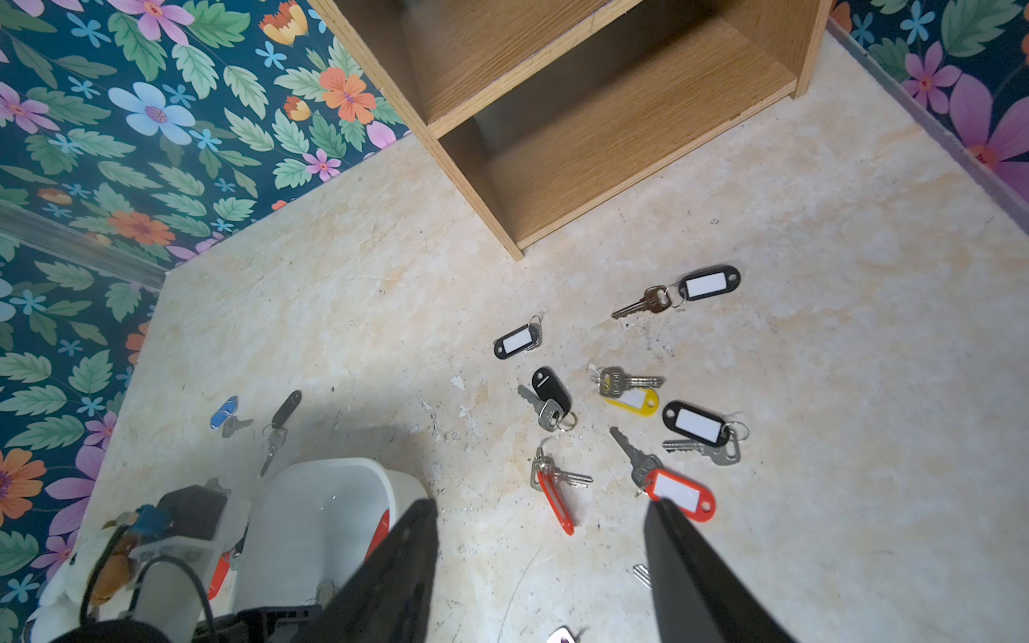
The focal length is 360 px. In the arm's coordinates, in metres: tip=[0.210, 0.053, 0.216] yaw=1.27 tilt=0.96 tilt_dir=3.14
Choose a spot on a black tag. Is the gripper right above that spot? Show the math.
Black tag: pixel (694, 423)
Going straight down, the gripper lands at: (642, 505)
Error right in the picture ≈ 0.045 m
Error up in the picture ≈ 0.053 m
Picture right, in the arm's axes = (cos(yaw), sin(yaw)) = (cos(1.27), sin(1.27)) = (0.296, 0.955)
Picture up, in the arm's axes = (-sin(yaw), cos(yaw)) = (-0.955, 0.296)
Move = error right × picture right + error up × picture up = 0.045 × (0.296, 0.955) + 0.053 × (-0.955, 0.296) = (-0.037, 0.059) m
New position = tip + move = (0.210, 0.053) + (-0.037, 0.059) = (0.173, 0.112) m
Distance to move = √((-0.037)² + 0.059²) = 0.070 m
Lined up (within 0.02 m)? 0.070 ≥ 0.02, so no
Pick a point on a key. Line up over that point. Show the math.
Key: pixel (655, 302)
Going straight down, the gripper lands at: (642, 505)
Error right in the picture ≈ 0.030 m
Error up in the picture ≈ 0.152 m
Picture right, in the arm's axes = (cos(yaw), sin(yaw)) = (cos(1.27), sin(1.27)) = (0.296, 0.955)
Picture up, in the arm's axes = (-sin(yaw), cos(yaw)) = (-0.955, 0.296)
Move = error right × picture right + error up × picture up = 0.030 × (0.296, 0.955) + 0.152 × (-0.955, 0.296) = (-0.136, 0.074) m
New position = tip + move = (0.210, 0.053) + (-0.136, 0.074) = (0.074, 0.127) m
Distance to move = √((-0.136)² + 0.074²) = 0.155 m
Lined up to begin with (within 0.02 m)? 0.155 ≥ 0.02, so no
